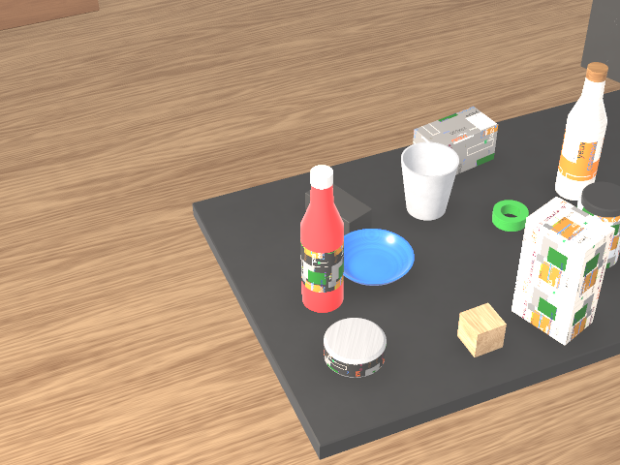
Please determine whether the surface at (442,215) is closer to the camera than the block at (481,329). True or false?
False.
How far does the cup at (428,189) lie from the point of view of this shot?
Around 1.56m.
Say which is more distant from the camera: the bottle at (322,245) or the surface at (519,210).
The surface at (519,210).
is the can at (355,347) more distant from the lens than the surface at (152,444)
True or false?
False.
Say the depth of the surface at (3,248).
Around 2.52m.
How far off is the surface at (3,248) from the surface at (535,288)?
Around 1.56m.
